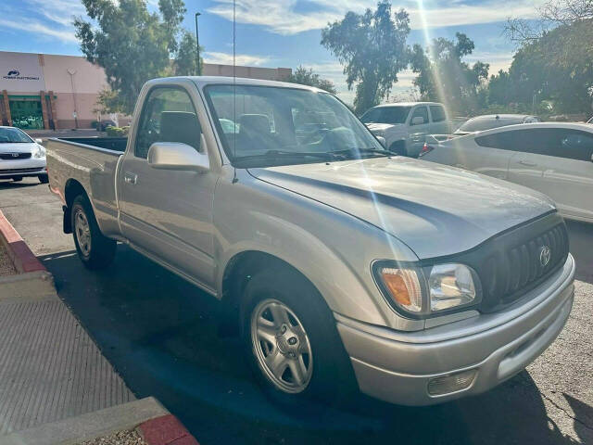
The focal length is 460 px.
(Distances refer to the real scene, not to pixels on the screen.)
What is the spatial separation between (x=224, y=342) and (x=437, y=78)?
140 ft

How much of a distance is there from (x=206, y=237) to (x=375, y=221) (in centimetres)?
130

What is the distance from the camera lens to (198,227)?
311 centimetres

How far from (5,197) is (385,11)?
28646 mm

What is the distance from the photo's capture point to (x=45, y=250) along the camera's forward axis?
5883mm

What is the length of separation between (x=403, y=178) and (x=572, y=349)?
1956 millimetres

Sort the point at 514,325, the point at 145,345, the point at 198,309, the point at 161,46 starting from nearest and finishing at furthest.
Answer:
the point at 514,325
the point at 145,345
the point at 198,309
the point at 161,46

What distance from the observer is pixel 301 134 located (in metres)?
3.52

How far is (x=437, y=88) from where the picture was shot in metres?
42.0

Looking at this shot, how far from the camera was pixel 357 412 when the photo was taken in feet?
8.65

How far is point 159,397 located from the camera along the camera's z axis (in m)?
2.87

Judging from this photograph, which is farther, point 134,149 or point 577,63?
point 577,63

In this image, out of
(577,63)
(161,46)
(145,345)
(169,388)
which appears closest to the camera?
(169,388)

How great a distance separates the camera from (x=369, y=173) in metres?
2.98

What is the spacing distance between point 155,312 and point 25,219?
4983 mm

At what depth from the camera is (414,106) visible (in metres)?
12.9

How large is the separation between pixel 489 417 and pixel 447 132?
41.0 ft

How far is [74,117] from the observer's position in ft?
156

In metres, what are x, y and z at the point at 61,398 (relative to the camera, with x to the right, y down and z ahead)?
(-1.37, 1.03, 2.70)

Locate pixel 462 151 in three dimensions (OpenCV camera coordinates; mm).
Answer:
(2838, -1209, 7895)

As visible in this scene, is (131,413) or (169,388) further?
(169,388)

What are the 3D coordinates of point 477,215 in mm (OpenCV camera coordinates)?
(911, -35, 2328)

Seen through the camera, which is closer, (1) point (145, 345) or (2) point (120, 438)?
(2) point (120, 438)
